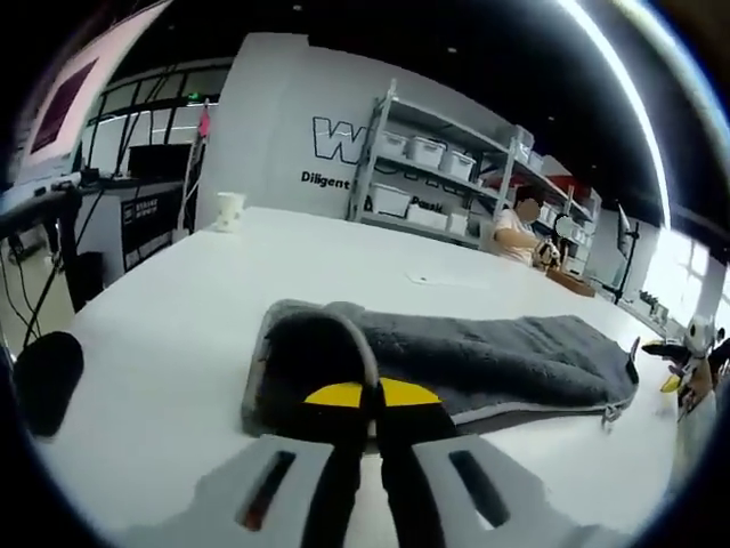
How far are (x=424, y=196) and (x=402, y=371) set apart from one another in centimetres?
289.8

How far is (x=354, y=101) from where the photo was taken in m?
2.190

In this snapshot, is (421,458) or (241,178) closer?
(421,458)

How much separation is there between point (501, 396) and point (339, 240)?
53.6 cm

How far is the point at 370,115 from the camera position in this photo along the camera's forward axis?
2305 millimetres

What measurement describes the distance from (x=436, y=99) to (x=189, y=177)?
2.958 metres

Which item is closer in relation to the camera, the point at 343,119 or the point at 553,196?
the point at 343,119

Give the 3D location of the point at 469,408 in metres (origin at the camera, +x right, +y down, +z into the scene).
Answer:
(0.077, 0.104, 0.154)

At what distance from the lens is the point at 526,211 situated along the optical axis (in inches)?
55.54

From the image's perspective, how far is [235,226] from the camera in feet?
1.551

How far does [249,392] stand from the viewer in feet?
0.421

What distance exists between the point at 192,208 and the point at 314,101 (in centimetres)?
173.2

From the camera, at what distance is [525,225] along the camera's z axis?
1.460 meters

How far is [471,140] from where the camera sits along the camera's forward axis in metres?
2.294

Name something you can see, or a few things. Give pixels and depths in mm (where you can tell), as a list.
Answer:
- white table [171, 297]: 198 mm
- seated person [519, 223]: 1428 mm
- paper cup [230, 209]: 443 mm
- grey towel [491, 354]

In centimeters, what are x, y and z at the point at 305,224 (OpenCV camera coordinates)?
(-20.4, -15.5, 72.9)

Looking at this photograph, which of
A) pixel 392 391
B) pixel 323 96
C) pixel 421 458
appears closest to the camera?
pixel 421 458

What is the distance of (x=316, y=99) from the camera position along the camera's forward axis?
6.820 feet
